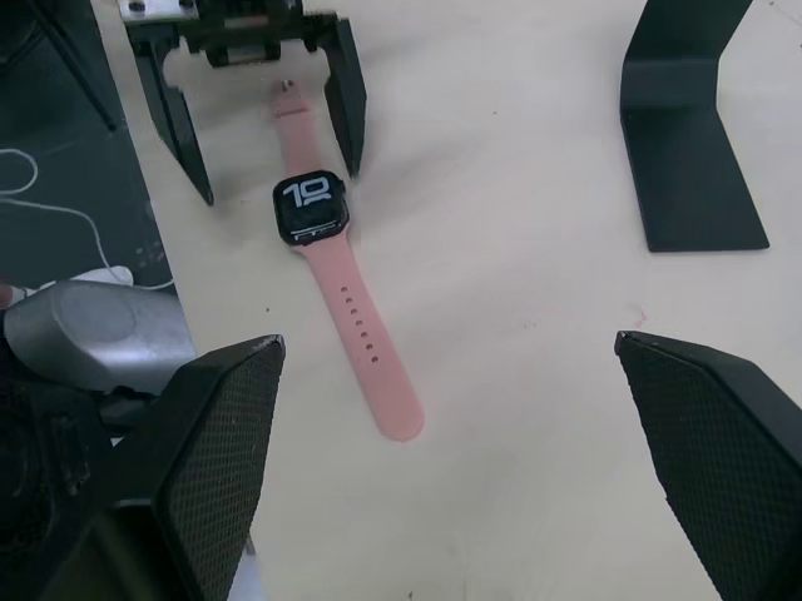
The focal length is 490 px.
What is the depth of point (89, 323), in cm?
35.7
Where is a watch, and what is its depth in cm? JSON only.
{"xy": [310, 199], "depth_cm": 23.6}
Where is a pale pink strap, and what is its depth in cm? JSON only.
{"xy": [380, 369], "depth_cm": 20.4}
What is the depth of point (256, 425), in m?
0.083
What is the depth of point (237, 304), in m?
0.223
